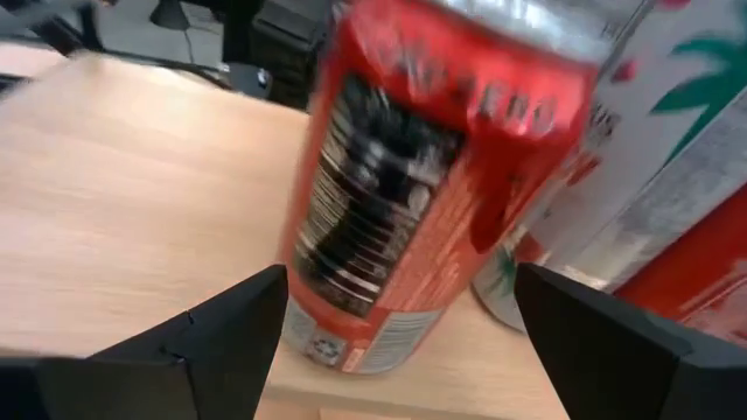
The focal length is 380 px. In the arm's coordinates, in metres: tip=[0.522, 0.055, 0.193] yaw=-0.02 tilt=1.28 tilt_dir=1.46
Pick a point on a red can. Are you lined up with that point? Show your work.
Red can: at (449, 118)
Going straight down, the gripper lands at: (408, 275)
Error right in the image ~ -0.009 m, ignoring height (the point only appears right of the landing spot because of the viewpoint)
Error up in the image ~ -0.002 m
Image right, in the arm's axes = (cos(yaw), sin(yaw)) = (cos(-0.02), sin(-0.02)) = (1.000, -0.020)
Image up, in the arm's axes = (-sin(yaw), cos(yaw)) = (0.020, 1.000)
Move = error right * image right + error up * image up = -0.009 * (1.000, -0.020) + (-0.002) * (0.020, 1.000) = (-0.009, -0.002) m
Target = tip + move = (0.522, 0.055) + (-0.009, -0.002) = (0.513, 0.053) m
Distance to move = sqrt((-0.009)**2 + (-0.002)**2) = 0.009 m
Lined up (within 0.02 m)? 0.009 < 0.02, so yes
